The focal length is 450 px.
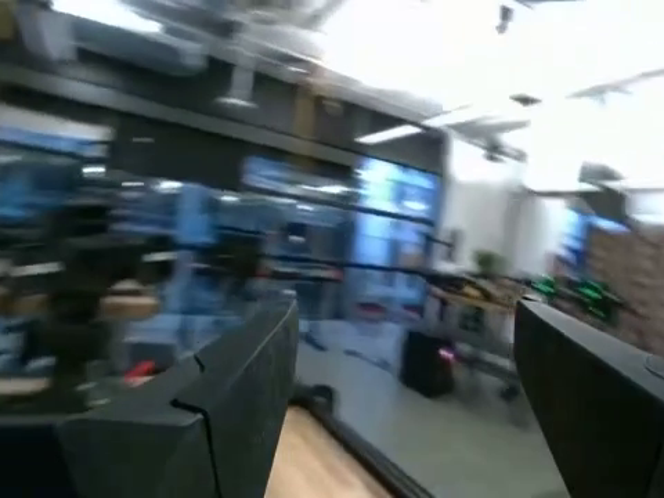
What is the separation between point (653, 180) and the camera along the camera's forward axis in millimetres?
4054

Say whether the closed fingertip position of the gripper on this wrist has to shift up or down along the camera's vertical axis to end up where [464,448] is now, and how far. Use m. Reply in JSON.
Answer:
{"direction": "down", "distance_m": 1.190}

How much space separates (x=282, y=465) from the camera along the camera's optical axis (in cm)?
60.4

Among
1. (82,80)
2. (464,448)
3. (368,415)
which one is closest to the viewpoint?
(464,448)

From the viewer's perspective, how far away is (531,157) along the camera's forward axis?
4.785m

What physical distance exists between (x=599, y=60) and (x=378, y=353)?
3.292m

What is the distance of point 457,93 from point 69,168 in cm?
359.1

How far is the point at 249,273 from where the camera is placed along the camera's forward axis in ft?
15.349

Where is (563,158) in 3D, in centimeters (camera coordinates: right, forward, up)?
(244.7, 452.6, 95.8)

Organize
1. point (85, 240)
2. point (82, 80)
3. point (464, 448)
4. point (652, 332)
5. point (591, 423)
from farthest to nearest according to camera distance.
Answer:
1. point (82, 80)
2. point (652, 332)
3. point (464, 448)
4. point (85, 240)
5. point (591, 423)

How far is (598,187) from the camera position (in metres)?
4.246

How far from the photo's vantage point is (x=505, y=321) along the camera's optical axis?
145.38 inches

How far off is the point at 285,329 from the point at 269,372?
1.1 centimetres

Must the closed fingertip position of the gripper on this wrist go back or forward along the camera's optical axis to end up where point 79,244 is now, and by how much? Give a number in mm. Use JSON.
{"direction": "forward", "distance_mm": 439}

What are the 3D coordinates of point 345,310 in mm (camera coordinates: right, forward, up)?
(158, 5071, -687)

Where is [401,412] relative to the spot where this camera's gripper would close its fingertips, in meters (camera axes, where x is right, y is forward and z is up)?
(0.480, 3.065, -1.146)

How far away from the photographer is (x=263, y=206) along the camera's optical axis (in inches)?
187.96

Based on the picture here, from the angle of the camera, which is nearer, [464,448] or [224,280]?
[464,448]

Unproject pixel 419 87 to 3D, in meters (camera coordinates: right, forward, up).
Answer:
(0.877, 4.392, 1.601)

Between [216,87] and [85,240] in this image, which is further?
[216,87]

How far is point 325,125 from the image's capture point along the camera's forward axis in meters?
5.014

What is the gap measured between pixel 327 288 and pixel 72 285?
4.492 meters

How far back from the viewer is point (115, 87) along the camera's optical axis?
13.813 feet

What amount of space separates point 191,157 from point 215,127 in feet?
1.238

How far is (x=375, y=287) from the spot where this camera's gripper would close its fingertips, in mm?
5134

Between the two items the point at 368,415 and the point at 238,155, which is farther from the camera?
the point at 238,155

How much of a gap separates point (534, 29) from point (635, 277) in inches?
92.17
